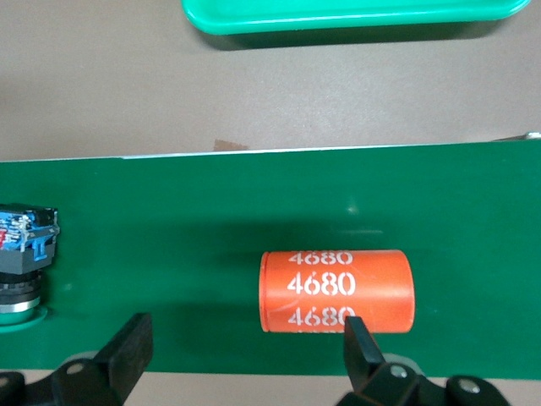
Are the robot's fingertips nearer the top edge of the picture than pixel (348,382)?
Yes
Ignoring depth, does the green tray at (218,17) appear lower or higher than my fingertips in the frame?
Higher
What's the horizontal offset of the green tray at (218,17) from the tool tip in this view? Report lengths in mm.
Left 30 millimetres
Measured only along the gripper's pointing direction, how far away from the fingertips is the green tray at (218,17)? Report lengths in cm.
11.1 centimetres
